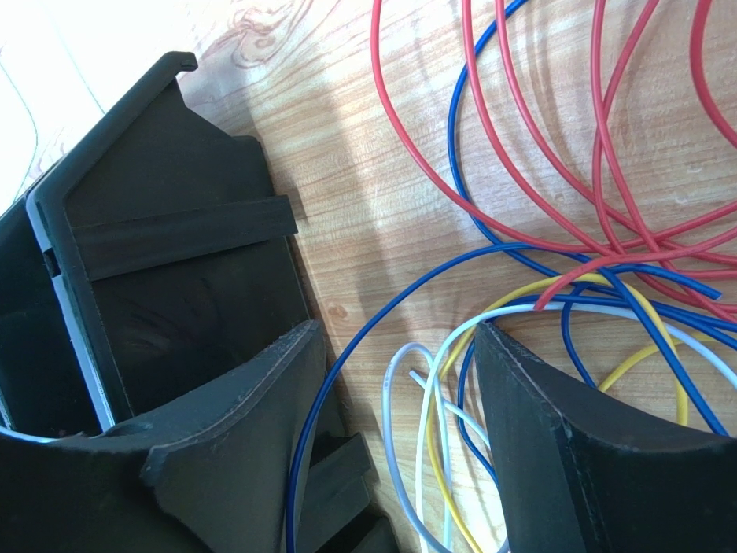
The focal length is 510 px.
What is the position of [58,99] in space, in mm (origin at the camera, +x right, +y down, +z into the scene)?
(-166, -95, 284)

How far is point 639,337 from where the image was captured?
0.394 ft

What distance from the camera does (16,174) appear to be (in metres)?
0.354

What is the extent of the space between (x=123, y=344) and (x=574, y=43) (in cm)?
13.3

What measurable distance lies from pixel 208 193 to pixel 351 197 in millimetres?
45

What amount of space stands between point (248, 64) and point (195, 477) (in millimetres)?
156

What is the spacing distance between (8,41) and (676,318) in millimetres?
366

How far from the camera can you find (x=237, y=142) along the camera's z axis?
0.178 m

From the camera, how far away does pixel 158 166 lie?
15.3 centimetres

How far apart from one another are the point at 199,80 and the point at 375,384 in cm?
13.5

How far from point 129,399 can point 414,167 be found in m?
0.099

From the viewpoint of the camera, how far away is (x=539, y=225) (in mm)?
129

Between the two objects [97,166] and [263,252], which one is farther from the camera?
[263,252]

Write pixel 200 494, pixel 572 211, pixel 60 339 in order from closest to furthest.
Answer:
pixel 200 494
pixel 572 211
pixel 60 339

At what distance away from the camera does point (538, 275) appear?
5.25 inches

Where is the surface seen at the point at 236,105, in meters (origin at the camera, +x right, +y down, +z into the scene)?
(-0.049, -0.064, 0.192)

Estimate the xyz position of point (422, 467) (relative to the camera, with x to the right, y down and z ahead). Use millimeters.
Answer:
(20, 70, 183)

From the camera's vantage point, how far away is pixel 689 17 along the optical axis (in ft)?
0.316

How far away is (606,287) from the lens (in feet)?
0.390

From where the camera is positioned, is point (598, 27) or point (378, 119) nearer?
point (598, 27)

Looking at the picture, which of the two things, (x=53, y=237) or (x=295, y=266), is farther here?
(x=295, y=266)

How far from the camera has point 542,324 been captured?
0.447 ft

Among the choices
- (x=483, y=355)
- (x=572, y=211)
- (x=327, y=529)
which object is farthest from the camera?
(x=327, y=529)
